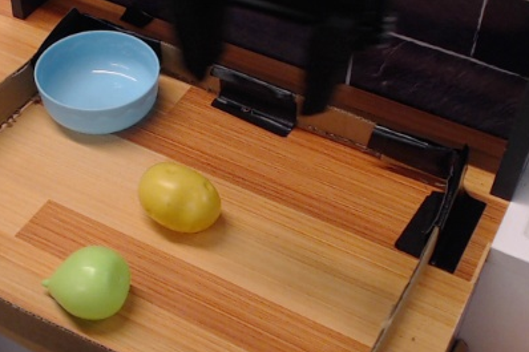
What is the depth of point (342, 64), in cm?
31.2
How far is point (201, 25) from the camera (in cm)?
33.9
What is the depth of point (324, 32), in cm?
30.4
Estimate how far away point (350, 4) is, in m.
0.302
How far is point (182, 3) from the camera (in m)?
0.324
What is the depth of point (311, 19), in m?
0.314
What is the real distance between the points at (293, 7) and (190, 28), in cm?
4.4
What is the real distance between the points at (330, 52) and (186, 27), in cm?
6.1
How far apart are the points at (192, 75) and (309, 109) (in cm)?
5.4
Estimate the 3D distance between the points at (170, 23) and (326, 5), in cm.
6.5
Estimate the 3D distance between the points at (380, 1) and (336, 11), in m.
0.016
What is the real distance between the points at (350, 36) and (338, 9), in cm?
1.1
